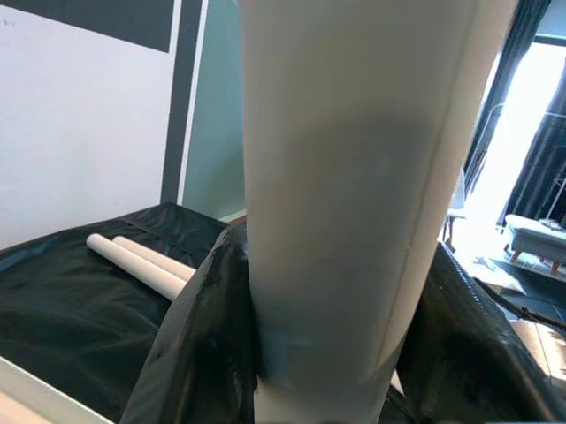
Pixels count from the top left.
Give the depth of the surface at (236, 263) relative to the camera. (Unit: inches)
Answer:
2.6
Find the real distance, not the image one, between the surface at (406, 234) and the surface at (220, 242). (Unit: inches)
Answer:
1.5
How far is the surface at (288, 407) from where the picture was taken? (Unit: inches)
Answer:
2.9
